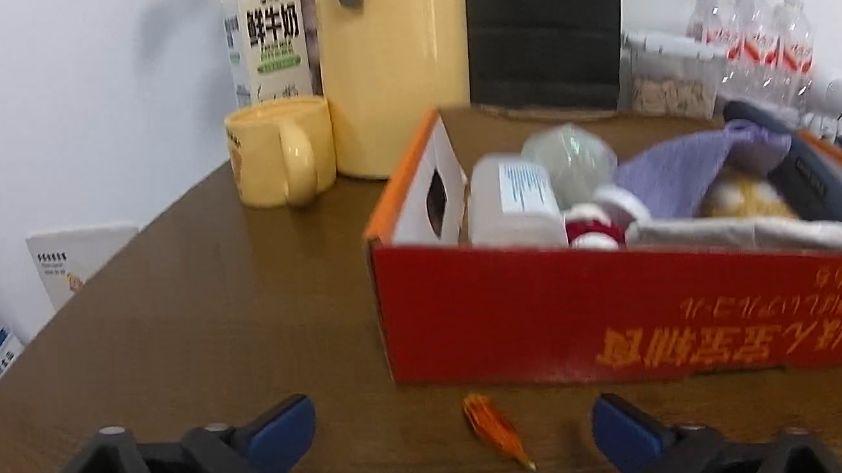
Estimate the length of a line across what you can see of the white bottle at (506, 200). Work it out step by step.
Physical span: about 4.2 cm
Edge pixels: (469, 200), (556, 200)
Span in the image = 556 - 469 = 87 px
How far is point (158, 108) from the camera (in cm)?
65.0
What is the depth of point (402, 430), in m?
0.187
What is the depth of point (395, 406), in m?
0.199
